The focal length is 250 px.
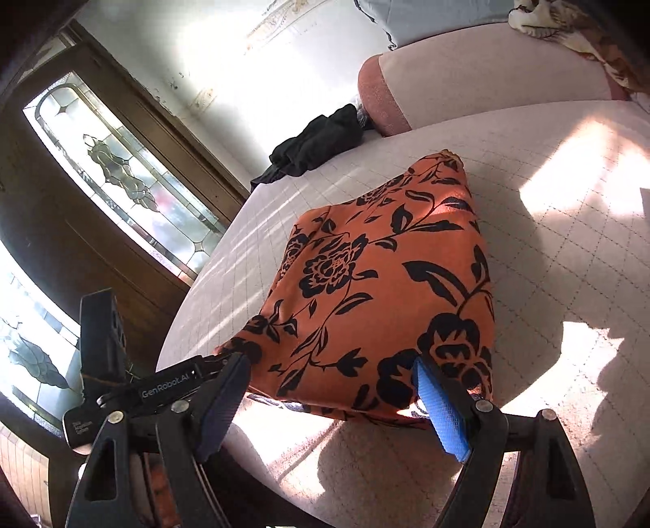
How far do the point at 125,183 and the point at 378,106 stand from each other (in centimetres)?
101.9

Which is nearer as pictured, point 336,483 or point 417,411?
point 417,411

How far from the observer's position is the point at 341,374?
146 millimetres

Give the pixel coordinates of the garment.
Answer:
(377, 293)

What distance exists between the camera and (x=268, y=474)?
187mm

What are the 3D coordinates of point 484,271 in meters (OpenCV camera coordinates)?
(0.097, -0.009, 0.138)

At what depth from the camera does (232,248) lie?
62.1 cm

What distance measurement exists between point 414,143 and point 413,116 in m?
0.135

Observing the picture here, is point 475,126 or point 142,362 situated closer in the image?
point 475,126

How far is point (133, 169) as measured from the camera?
0.756 meters

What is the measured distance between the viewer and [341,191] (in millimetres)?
459

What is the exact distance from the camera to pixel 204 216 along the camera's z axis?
104.8 centimetres

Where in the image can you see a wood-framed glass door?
[121, 178]

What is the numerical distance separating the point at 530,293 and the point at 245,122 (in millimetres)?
1241

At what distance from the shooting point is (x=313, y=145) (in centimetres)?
56.7

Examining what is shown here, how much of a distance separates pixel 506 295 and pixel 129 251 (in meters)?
1.118

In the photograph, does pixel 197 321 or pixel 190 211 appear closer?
pixel 197 321

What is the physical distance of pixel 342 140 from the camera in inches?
21.60

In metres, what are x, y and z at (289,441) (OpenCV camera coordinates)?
(-0.038, 0.145, 0.200)
